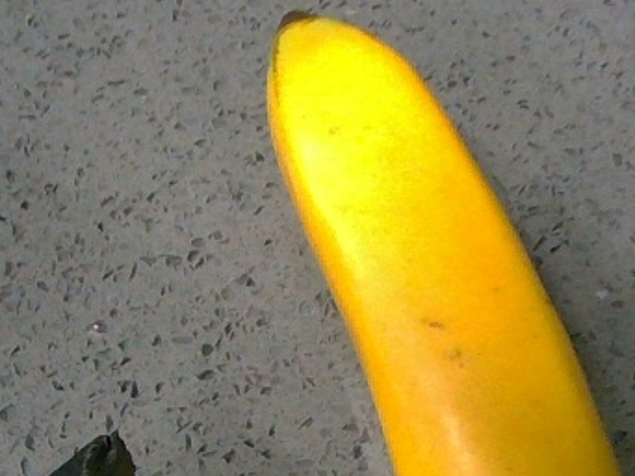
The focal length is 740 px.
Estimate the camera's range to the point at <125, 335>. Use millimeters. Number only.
157

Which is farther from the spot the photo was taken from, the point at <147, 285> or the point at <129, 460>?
point at <147, 285>

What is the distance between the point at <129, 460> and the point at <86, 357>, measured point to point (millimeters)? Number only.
59

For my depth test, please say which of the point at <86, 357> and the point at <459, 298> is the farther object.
point at <86, 357>

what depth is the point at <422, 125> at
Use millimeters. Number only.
137

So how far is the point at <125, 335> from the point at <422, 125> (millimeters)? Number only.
76

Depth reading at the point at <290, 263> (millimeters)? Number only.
163

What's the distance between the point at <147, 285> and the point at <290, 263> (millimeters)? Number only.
31

